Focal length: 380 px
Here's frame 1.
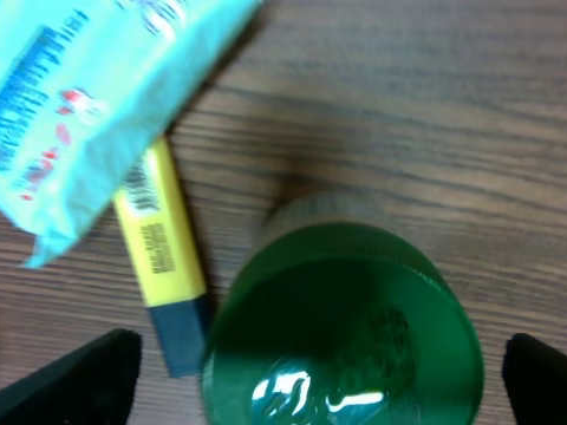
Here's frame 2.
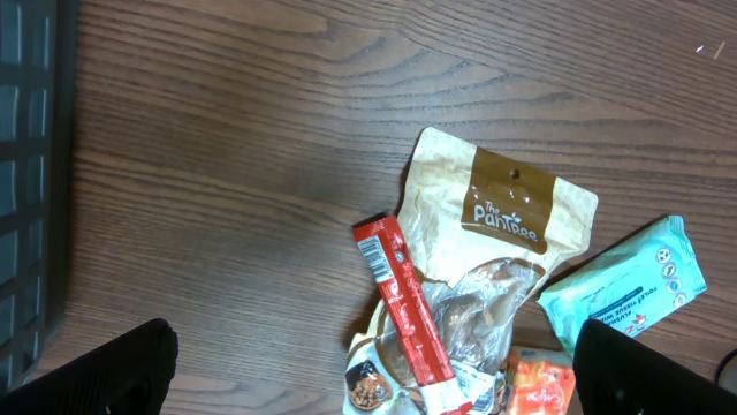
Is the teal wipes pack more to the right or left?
right
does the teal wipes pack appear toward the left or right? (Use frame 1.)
left
